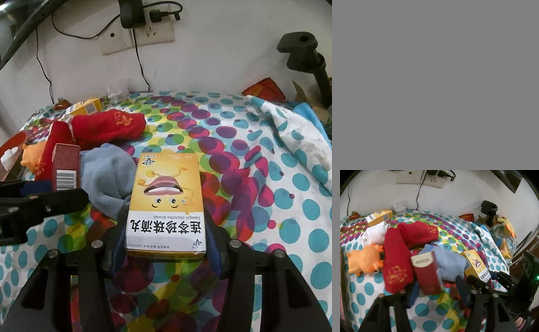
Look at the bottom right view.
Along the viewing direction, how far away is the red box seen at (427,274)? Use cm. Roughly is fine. roughly 10cm
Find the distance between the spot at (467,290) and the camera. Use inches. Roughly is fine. roughly 3in
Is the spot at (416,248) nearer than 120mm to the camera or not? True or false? false
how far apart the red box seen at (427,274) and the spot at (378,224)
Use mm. roughly 134mm
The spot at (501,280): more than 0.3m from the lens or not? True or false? false
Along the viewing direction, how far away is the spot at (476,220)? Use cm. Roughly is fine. roughly 37cm
